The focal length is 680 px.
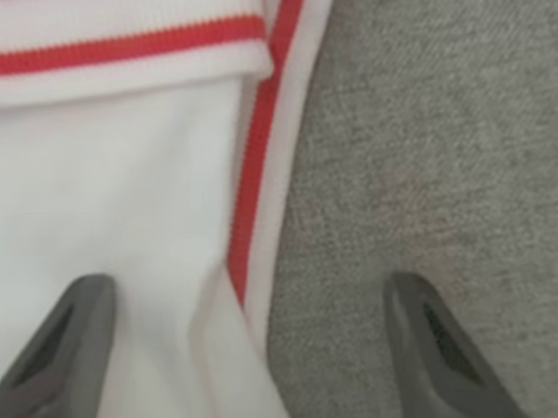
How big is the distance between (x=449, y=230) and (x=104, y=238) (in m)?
0.050

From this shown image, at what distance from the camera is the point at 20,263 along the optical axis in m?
0.099

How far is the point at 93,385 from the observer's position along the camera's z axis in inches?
3.49

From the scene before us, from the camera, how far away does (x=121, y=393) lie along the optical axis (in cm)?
9.5

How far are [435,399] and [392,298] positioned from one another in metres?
0.018

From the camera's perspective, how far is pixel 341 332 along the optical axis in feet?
0.334

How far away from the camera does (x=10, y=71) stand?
0.299ft

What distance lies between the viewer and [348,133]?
104 mm

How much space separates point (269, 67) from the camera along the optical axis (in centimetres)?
9.3

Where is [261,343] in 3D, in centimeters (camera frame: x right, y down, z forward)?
(-0.2, 2.0, 10.0)

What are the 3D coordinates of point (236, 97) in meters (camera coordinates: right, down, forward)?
(-0.006, -0.015, 0.094)

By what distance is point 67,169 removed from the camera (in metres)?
0.098

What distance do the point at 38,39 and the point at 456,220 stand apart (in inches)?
2.52

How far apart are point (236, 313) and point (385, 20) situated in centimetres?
5.0

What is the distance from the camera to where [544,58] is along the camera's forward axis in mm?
102

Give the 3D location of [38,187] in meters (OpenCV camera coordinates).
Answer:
(-0.035, -0.003, 0.098)

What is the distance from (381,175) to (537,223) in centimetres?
2.4
